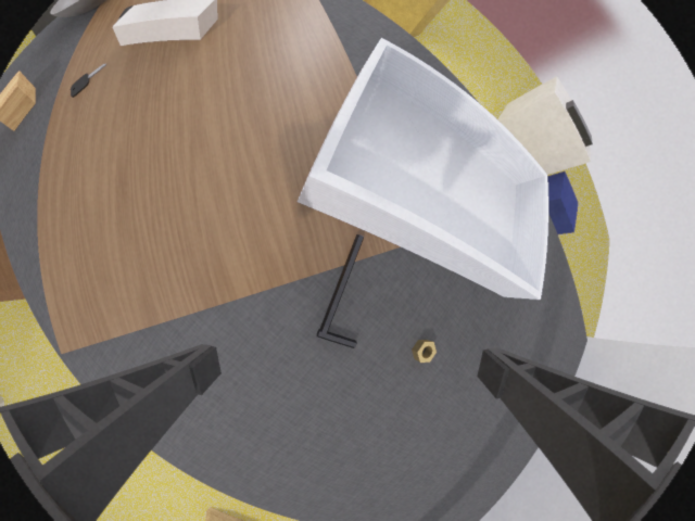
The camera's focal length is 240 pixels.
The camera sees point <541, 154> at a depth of 53.4 inches.
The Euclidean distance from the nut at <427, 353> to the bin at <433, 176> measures 6.7 inches.
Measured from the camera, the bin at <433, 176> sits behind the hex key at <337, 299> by 1.6 inches.
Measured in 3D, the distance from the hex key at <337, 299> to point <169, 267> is 5.1 inches.
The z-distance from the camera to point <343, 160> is 7.5 inches.
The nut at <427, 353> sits 8.2 inches from the camera.
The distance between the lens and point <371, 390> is 7.6 inches.
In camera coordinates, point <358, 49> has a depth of 8.1 inches.
